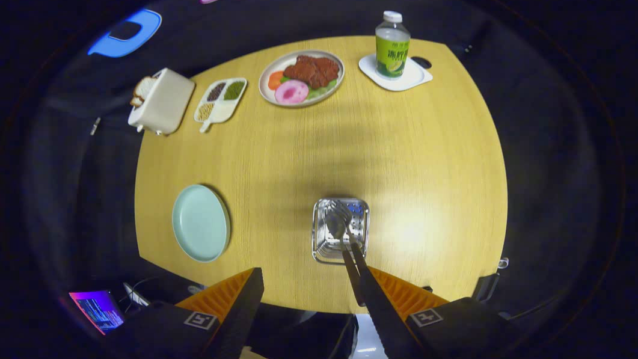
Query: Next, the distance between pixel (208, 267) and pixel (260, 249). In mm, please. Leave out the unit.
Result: 185
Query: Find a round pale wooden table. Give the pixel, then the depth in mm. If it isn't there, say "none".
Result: (416, 153), 327 mm
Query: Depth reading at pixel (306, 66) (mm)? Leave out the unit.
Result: 381
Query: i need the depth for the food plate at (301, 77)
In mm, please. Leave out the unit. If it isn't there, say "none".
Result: 382
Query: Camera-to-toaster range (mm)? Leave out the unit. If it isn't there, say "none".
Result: 409
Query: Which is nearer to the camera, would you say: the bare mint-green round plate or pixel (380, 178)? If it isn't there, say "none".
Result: pixel (380, 178)
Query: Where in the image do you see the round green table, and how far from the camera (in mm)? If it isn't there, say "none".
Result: none
